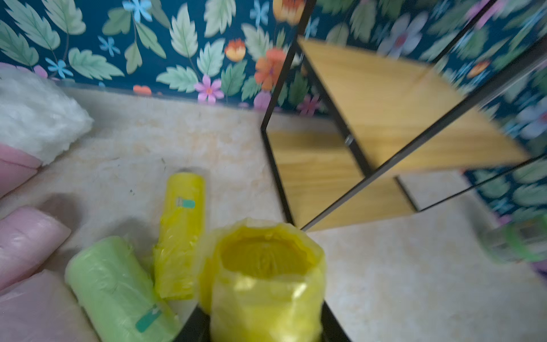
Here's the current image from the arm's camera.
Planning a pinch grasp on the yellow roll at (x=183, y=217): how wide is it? 0.043 metres.
